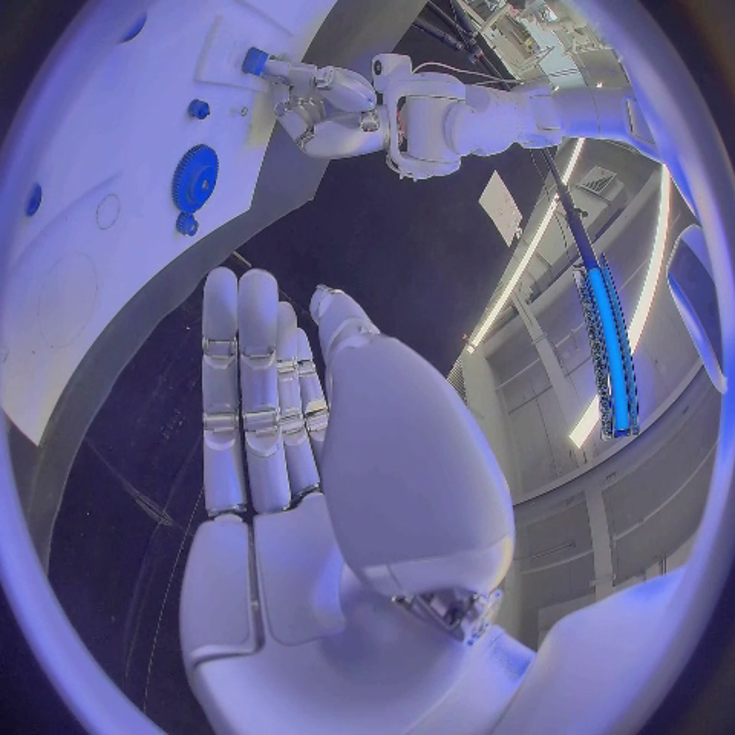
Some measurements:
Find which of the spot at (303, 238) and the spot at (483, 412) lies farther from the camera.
The spot at (483, 412)
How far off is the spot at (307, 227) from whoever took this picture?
790 mm
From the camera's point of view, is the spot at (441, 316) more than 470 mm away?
Yes
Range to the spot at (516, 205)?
839 mm
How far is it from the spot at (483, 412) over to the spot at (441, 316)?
1582 mm
